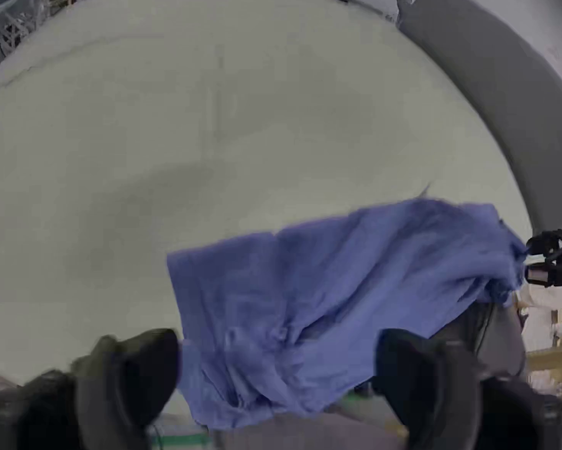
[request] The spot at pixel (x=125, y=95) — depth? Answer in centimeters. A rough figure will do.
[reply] I'd say 22 cm.
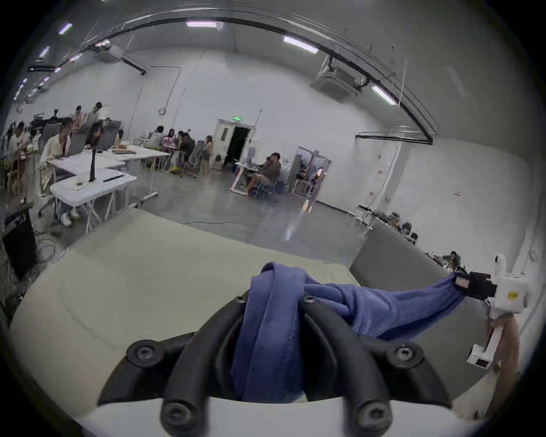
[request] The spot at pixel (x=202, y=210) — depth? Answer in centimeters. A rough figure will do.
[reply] I'd say 251 cm.
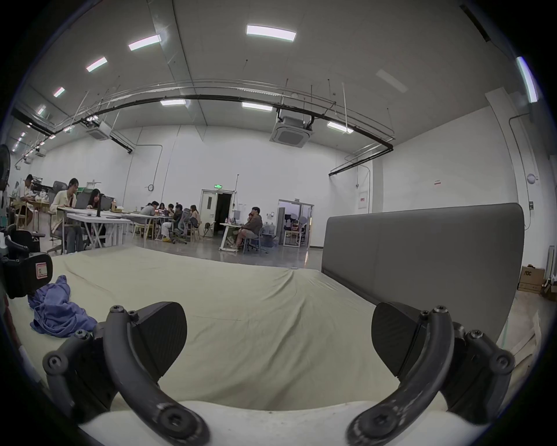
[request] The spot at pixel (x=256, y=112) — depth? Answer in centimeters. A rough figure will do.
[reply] I'd say 579 cm.
